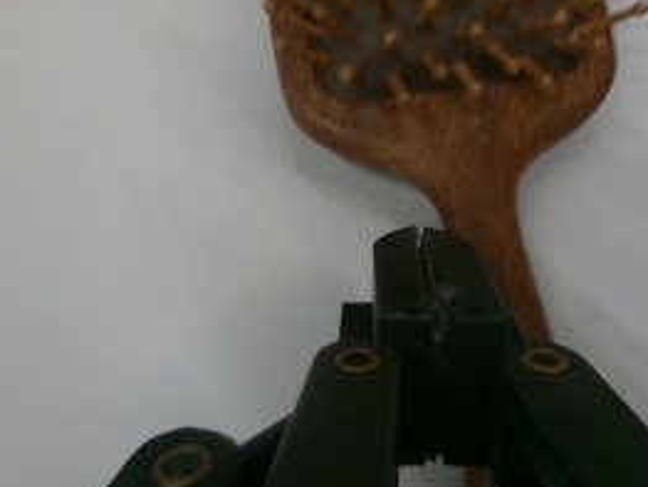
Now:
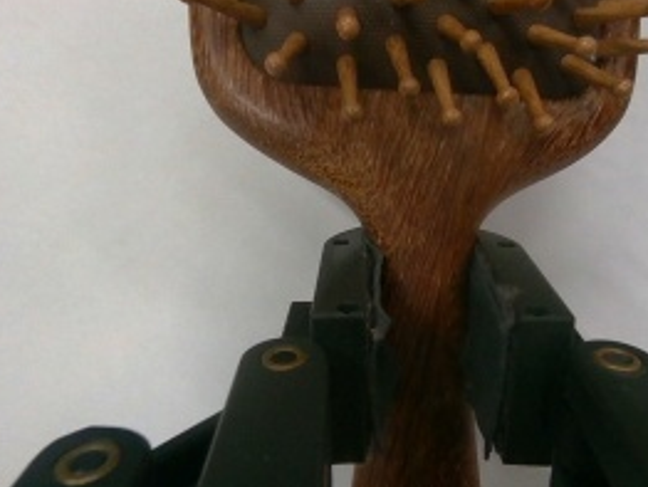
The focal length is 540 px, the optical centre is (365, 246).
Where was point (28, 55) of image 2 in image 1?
out of view
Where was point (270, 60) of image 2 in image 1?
moved
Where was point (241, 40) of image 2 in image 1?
moved
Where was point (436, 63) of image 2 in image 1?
moved
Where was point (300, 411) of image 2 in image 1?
on the gripper
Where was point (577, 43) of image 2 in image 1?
moved
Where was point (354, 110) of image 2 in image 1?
moved
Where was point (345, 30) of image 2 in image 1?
moved
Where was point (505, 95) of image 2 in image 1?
moved
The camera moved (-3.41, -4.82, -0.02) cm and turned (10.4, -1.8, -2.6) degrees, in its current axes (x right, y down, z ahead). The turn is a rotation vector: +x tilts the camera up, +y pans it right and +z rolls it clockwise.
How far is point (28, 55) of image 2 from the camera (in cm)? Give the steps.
Match in image 1: out of view, so can't triangulate
Depth ≈ 18.8 cm
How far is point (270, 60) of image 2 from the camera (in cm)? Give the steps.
Match in image 1: it moved, so can't triangulate
Depth ≈ 7.7 cm
